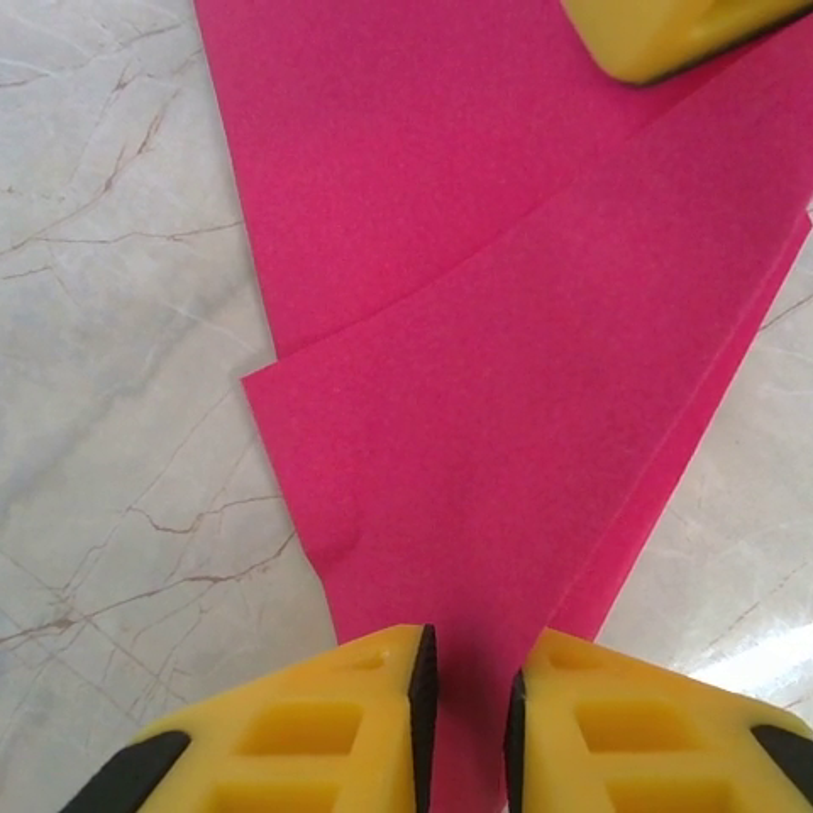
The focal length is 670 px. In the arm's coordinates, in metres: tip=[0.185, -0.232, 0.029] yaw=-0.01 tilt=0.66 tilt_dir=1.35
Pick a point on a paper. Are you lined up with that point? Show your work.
Paper: at (532, 254)
Going straight down, the gripper lands at: (465, 658)
Gap right in the picture ≈ 0.012 m
Gap up in the picture ≈ 0.062 m
Picture right, in the arm's axes = (cos(yaw), sin(yaw)) = (cos(-0.01), sin(-0.01)) = (1.000, -0.010)
Picture up, in the arm's axes = (-sin(yaw), cos(yaw)) = (0.010, 1.000)
Move = gap right * picture right + gap up * picture up = 0.012 * (1.000, -0.010) + 0.062 * (0.010, 1.000) = (0.013, 0.062) m
Target = tip + move = (0.185, -0.232) + (0.013, 0.062) = (0.198, -0.170) m
Length of the move = sqrt(0.013^2 + 0.062^2) = 0.063 m
Lined up (within 0.02 m)? 0.063 >= 0.02, so no
